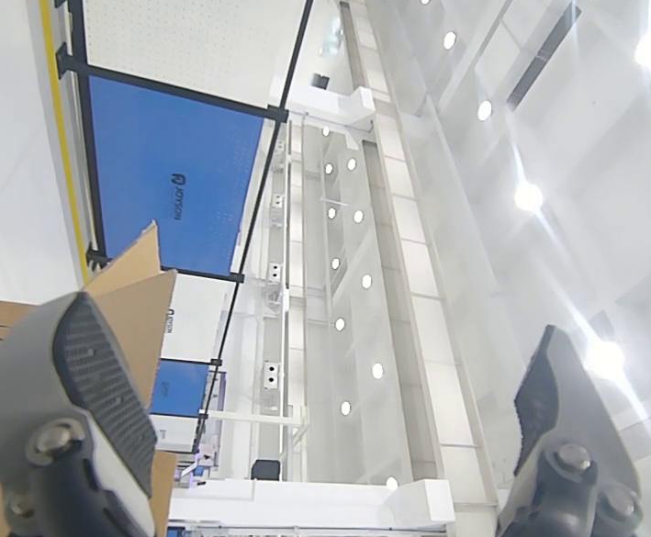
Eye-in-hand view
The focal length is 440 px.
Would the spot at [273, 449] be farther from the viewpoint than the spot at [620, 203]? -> Yes
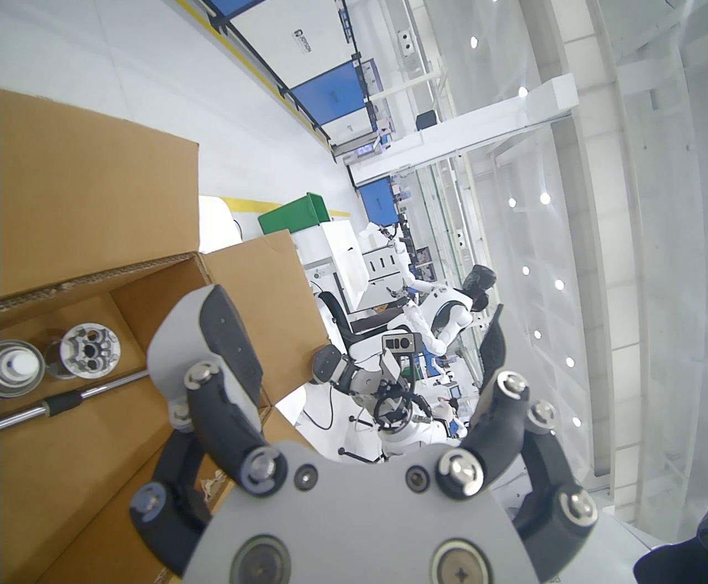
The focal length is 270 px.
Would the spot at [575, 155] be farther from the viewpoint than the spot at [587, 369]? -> No
